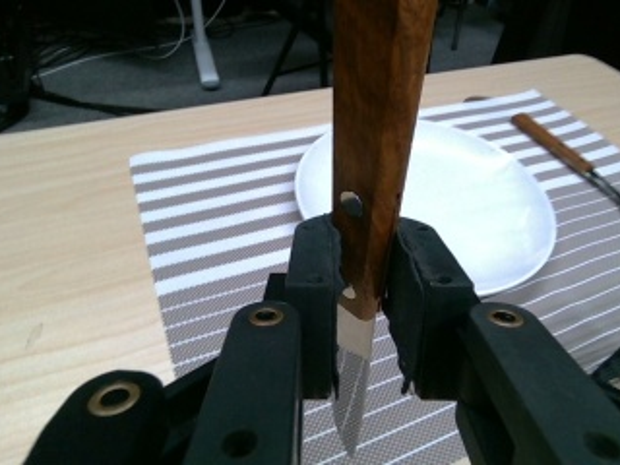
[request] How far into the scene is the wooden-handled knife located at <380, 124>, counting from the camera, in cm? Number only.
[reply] 7.6
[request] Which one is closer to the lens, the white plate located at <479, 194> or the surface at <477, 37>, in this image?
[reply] white plate located at <479, 194>
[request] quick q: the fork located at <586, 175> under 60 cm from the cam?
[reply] yes
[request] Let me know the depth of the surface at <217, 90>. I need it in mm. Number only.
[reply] 1686
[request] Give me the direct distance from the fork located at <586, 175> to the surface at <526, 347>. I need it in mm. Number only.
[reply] 389
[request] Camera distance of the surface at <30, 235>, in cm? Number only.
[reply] 30.0
